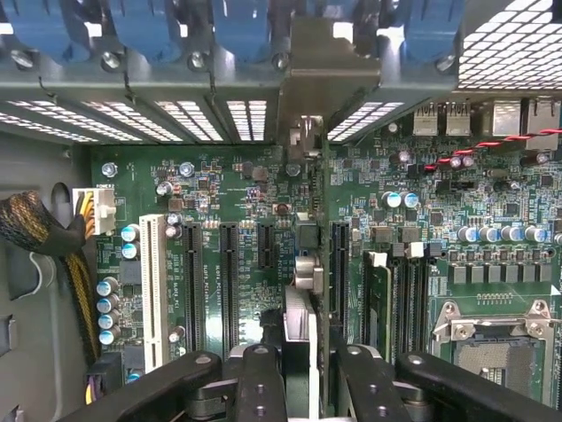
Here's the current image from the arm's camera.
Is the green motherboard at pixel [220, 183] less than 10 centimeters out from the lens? Nope
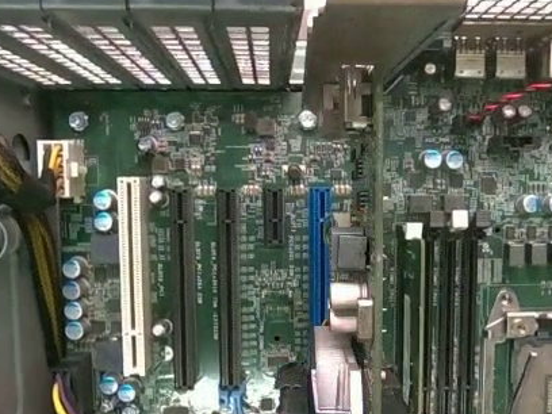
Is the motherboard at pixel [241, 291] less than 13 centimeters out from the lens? Nope
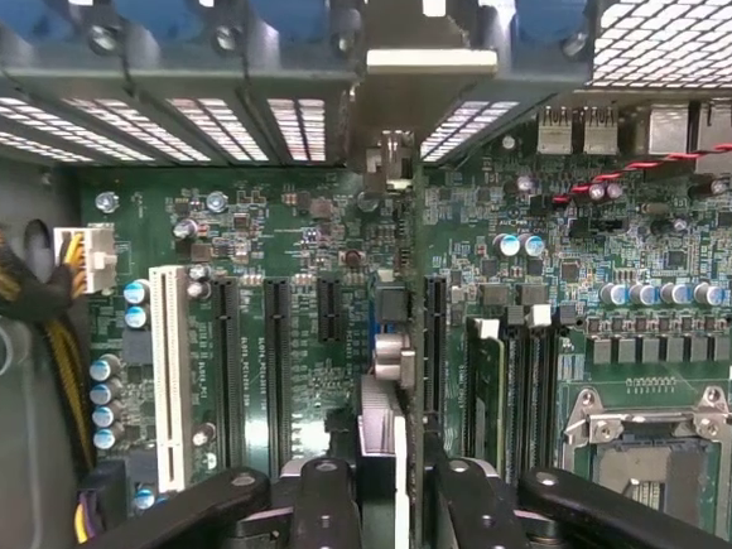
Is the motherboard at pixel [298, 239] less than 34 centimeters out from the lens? Yep
